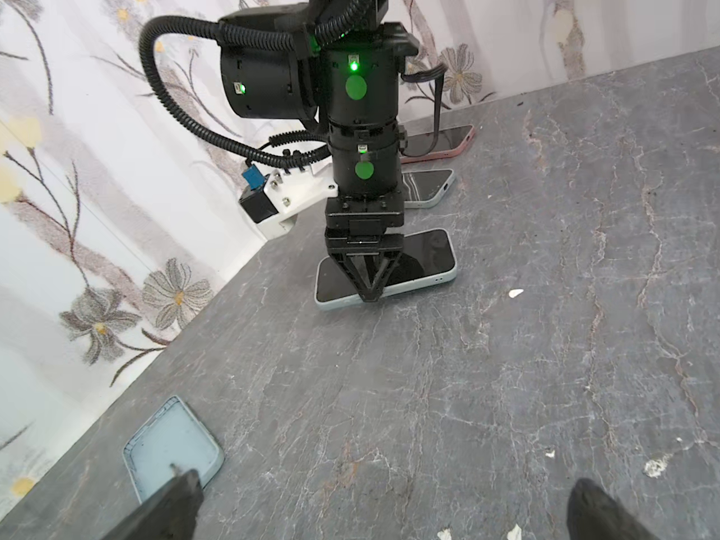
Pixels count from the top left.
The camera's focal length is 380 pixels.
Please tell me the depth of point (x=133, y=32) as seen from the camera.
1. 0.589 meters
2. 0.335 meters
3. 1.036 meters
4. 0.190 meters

1

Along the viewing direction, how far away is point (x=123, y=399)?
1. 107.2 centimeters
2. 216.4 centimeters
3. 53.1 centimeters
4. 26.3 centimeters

3

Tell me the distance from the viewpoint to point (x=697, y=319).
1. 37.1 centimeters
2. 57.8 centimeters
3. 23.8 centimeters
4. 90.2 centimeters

3

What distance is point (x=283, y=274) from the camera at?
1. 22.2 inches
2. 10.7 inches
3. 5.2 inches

1

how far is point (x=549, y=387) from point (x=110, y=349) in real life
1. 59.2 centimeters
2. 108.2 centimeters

1

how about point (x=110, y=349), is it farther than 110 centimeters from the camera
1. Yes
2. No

2

